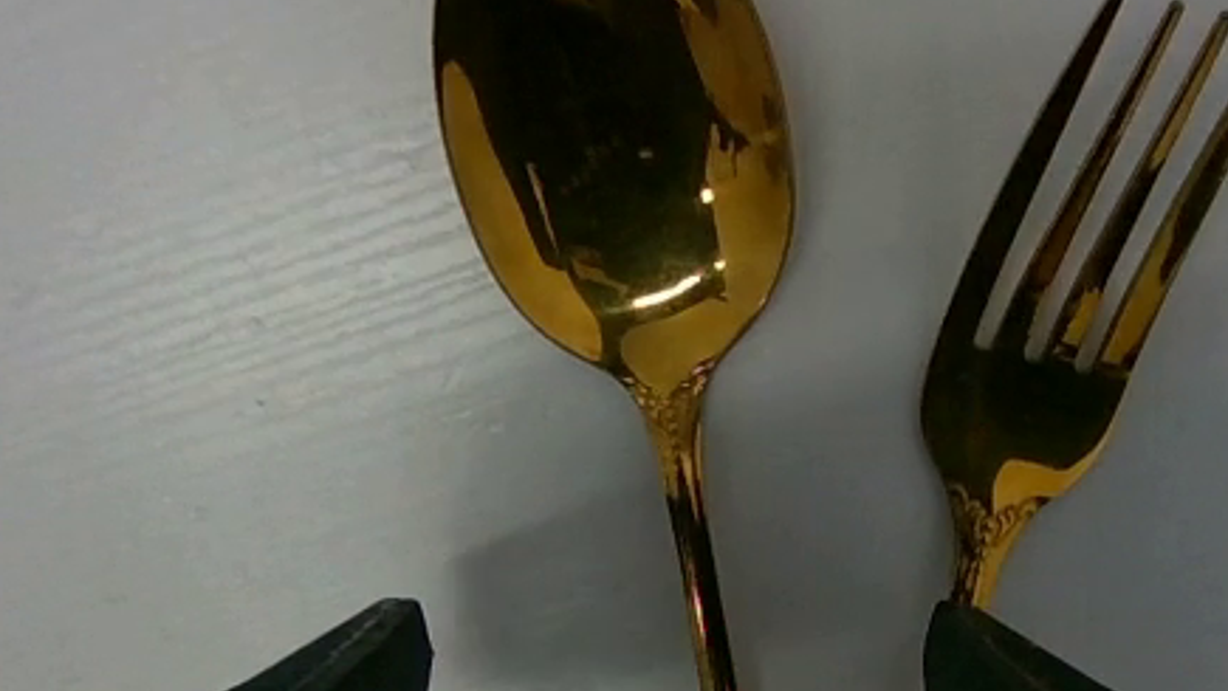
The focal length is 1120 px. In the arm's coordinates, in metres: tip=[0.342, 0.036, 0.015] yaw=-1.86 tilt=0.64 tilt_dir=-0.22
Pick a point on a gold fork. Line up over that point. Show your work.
Gold fork: pixel (1062, 334)
Spot straight below the gripper: (674, 605)
Error right in the image ≈ 0.051 m
Error up in the image ≈ 0.038 m
Image right, in the arm's axes = (cos(yaw), sin(yaw)) = (cos(-1.86), sin(-1.86)) = (-0.285, -0.958)
Image up, in the arm's axes = (-sin(yaw), cos(yaw)) = (0.958, -0.285)
Move = error right × image right + error up × image up = 0.051 × (-0.285, -0.958) + 0.038 × (0.958, -0.285) = (0.022, -0.060) m
New position = tip + move = (0.342, 0.036) + (0.022, -0.060) = (0.364, -0.024) m
Distance to move = √(0.022² + (-0.060)²) = 0.064 m
Lined up before moving (within 0.02 m)? 0.064 ≥ 0.02, so no
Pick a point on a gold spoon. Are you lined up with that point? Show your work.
Gold spoon: pixel (616, 108)
Spot straight below the gripper: (674, 605)
Error right in the image ≈ -0.006 m
Error up in the image ≈ 0.066 m
Image right, in the arm's axes = (cos(yaw), sin(yaw)) = (cos(-1.86), sin(-1.86)) = (-0.285, -0.958)
Image up, in the arm's axes = (-sin(yaw), cos(yaw)) = (0.958, -0.285)
Move = error right × image right + error up × image up = -0.006 × (-0.285, -0.958) + 0.066 × (0.958, -0.285) = (0.065, -0.013) m
New position = tip + move = (0.342, 0.036) + (0.065, -0.013) = (0.407, 0.023) m
Distance to move = √(0.065² + (-0.013)²) = 0.066 m
Lined up (within 0.02 m)? 0.066 ≥ 0.02, so no
